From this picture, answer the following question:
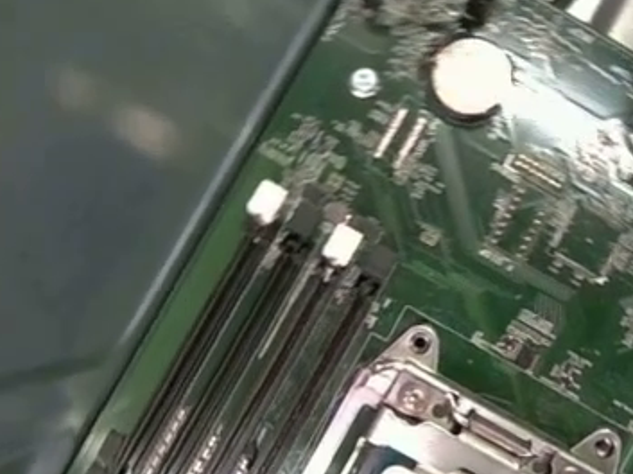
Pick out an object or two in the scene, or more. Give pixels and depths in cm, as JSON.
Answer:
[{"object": "green board", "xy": [562, 245], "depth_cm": 18.2}]

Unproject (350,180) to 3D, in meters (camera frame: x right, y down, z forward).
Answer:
(0.009, -0.015, 0.188)

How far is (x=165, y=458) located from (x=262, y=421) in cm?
2.6

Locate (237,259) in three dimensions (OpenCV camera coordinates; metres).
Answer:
(-0.019, 0.006, 0.184)

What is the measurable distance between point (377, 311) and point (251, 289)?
33 millimetres

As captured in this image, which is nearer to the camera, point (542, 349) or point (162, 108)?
point (162, 108)

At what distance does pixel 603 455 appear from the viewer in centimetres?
17.7

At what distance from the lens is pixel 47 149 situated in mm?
104

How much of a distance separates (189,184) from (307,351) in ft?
0.168

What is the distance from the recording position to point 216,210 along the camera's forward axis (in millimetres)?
190

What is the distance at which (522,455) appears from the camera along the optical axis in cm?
17.3

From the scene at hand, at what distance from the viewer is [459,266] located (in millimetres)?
184

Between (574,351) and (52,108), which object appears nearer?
(52,108)

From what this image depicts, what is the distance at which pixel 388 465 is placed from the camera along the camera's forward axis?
0.176 metres

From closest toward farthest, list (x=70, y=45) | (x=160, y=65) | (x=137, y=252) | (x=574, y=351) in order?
(x=70, y=45), (x=160, y=65), (x=137, y=252), (x=574, y=351)

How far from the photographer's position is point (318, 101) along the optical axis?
0.623ft

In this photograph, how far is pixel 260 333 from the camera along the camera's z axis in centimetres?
18.4
